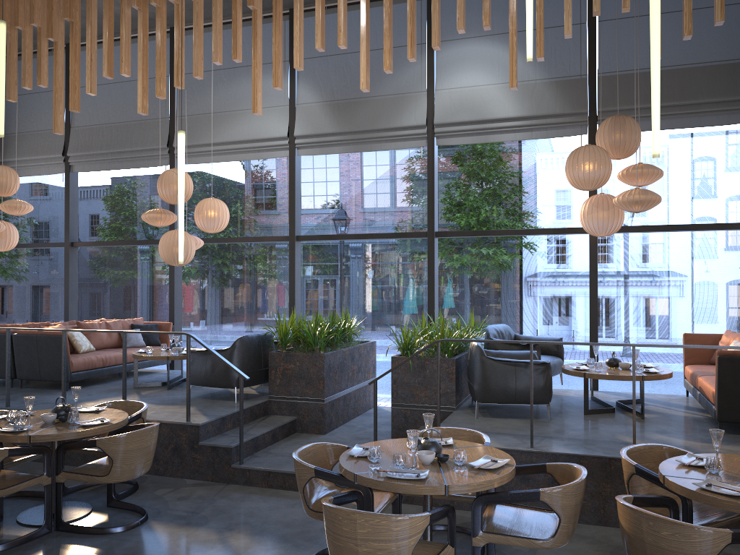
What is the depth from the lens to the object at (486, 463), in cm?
385.5
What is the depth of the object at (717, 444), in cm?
380.0
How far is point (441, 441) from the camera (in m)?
4.396
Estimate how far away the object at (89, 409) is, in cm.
558.6
